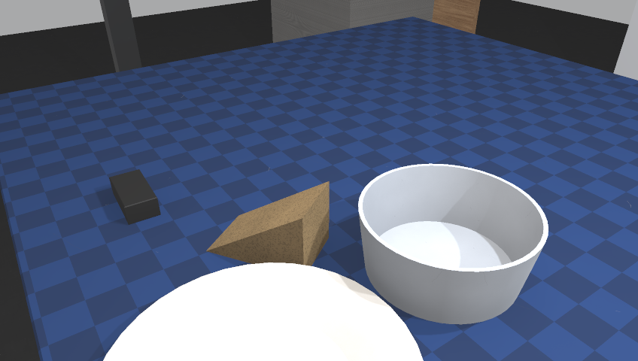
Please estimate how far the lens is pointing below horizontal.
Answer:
32°
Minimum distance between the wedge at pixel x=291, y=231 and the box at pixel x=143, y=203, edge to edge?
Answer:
3 inches
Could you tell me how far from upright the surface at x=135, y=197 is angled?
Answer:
90°
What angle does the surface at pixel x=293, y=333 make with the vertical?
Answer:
90°
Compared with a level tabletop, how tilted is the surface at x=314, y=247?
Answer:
90°
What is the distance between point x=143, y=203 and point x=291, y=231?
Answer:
7 inches
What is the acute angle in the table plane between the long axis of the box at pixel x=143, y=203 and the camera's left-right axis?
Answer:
58°
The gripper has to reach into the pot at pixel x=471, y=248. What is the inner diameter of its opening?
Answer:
6 inches
